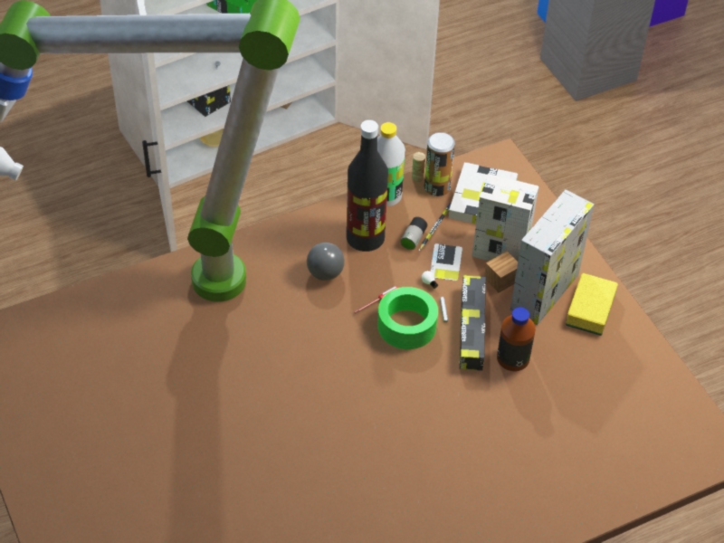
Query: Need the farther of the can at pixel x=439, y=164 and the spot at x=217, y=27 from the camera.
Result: the can at pixel x=439, y=164
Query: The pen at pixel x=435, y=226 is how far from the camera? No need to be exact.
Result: 2.8 m
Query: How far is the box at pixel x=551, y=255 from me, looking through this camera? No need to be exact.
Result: 2.5 m
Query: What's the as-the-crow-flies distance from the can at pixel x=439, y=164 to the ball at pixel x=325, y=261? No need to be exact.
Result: 0.3 m
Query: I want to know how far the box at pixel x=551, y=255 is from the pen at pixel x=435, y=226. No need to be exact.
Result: 0.4 m
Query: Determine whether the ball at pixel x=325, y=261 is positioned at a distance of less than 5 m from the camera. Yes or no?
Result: yes
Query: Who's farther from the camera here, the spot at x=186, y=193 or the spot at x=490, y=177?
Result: the spot at x=186, y=193
